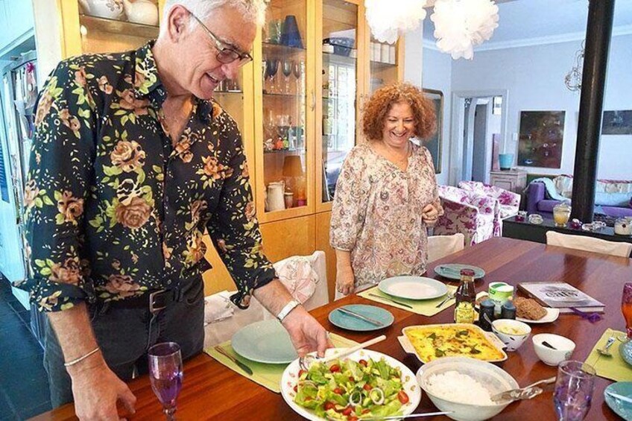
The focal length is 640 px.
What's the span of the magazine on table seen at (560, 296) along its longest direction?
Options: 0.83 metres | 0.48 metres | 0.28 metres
0.28 metres
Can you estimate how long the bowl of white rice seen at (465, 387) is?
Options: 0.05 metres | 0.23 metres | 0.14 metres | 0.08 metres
0.23 metres
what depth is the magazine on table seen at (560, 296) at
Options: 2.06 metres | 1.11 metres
2.06 metres
